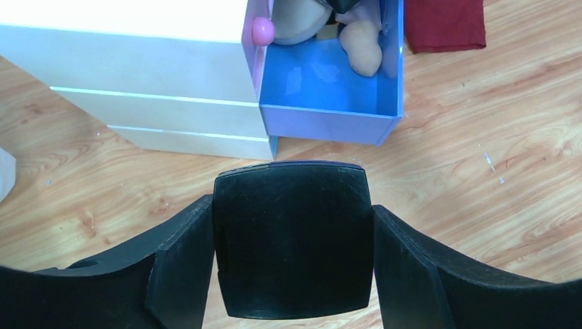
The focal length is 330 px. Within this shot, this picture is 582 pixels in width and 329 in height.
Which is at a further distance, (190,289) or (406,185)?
(406,185)

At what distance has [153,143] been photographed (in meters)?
0.38

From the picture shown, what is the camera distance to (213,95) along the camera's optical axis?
0.25m

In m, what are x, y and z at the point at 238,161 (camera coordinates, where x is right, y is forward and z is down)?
(-0.066, 0.408, -0.004)

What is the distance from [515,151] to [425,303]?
45.9 cm

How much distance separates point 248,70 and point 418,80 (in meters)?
0.30

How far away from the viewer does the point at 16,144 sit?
1.386ft

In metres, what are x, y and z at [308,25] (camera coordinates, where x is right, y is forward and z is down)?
(0.017, 0.323, -0.138)

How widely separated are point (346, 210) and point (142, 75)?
0.18 meters

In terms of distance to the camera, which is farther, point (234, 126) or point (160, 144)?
point (160, 144)

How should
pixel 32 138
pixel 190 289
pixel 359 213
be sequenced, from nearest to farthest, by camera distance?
1. pixel 190 289
2. pixel 359 213
3. pixel 32 138

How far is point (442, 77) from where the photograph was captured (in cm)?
43.1

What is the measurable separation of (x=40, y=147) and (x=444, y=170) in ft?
1.69

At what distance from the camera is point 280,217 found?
4.61 inches

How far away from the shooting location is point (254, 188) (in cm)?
12.9

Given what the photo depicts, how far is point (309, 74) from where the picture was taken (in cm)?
33.9

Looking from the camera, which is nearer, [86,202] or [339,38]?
[339,38]

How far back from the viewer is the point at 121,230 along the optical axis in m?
0.39

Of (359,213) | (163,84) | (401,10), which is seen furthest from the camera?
(401,10)

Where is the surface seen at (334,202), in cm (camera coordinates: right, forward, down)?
(1.7, 12.8, 1.5)

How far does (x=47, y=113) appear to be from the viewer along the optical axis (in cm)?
43.3

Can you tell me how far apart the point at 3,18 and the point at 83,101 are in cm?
9.8

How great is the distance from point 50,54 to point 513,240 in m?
0.47
